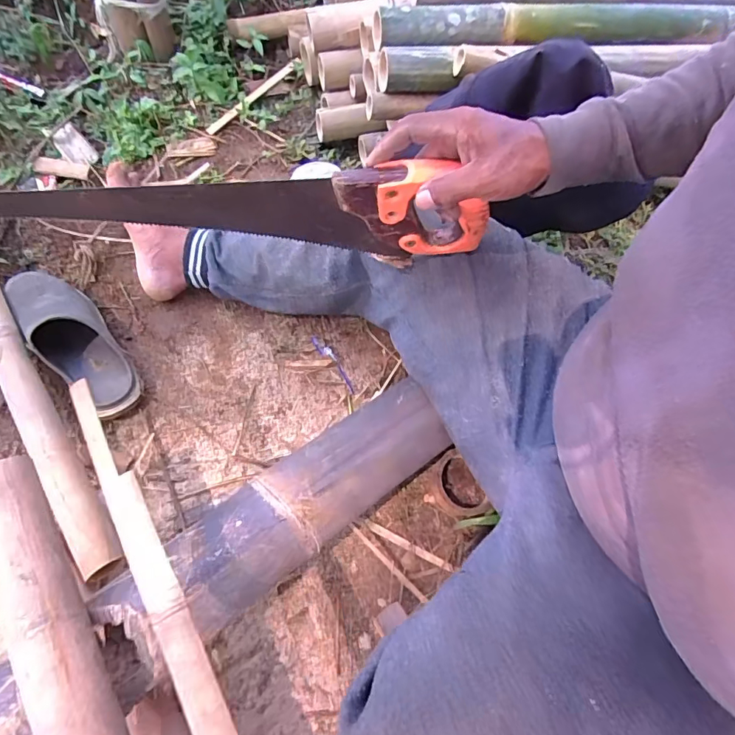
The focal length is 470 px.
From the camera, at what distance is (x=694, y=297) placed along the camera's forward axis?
0.229 m

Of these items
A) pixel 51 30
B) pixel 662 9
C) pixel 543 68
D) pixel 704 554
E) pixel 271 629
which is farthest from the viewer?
pixel 51 30

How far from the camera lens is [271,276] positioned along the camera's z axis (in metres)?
0.631

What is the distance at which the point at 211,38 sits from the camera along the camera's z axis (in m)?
0.854

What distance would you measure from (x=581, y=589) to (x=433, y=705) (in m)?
0.127

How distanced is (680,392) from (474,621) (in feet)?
0.548

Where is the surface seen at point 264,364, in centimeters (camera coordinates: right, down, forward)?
(-15.7, -0.6, 69.5)

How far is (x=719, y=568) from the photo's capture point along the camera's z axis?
204 millimetres

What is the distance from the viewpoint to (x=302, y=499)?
481 mm

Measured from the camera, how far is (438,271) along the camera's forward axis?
19.80 inches

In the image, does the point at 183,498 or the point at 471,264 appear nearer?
the point at 471,264

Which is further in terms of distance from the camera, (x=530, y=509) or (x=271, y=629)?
(x=271, y=629)

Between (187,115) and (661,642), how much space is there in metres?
1.006

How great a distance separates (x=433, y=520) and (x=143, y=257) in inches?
22.20

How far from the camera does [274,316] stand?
72.1 cm

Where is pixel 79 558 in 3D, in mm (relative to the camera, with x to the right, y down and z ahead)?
(-319, 207, 516)

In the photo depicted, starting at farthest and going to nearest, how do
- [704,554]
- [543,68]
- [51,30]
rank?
[51,30] > [543,68] > [704,554]

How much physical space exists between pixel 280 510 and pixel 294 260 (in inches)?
12.18

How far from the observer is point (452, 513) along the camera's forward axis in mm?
621

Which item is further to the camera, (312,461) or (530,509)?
(312,461)

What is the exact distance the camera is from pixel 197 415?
2.183ft

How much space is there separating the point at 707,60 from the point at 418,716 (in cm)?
47.1

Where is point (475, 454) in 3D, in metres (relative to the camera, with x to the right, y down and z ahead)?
(0.110, 0.089, 0.508)
